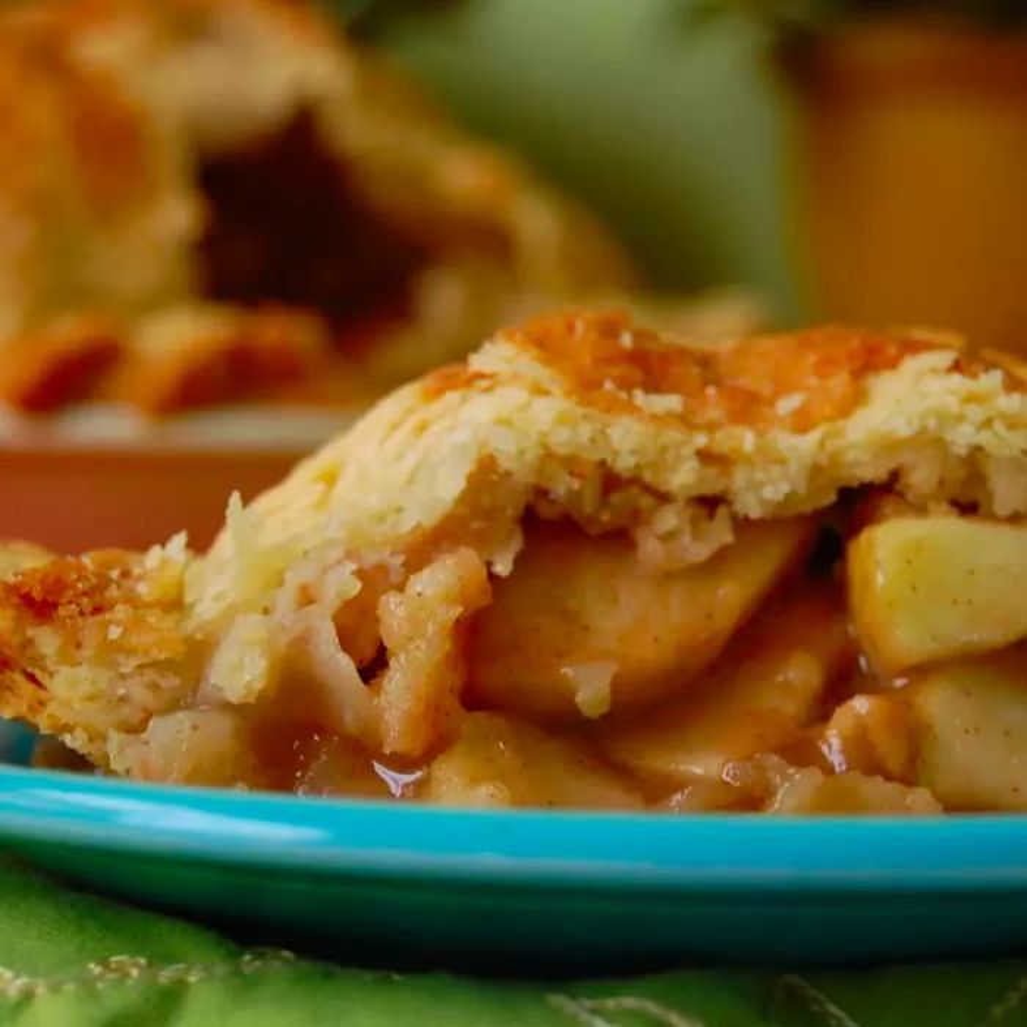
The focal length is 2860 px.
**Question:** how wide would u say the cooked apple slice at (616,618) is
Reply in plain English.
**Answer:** The cooked apple slice at (616,618) is approximately 22mm in width.

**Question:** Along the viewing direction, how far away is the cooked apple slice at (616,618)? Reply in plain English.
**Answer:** The cooked apple slice at (616,618) appears at a camera distance of 341mm.

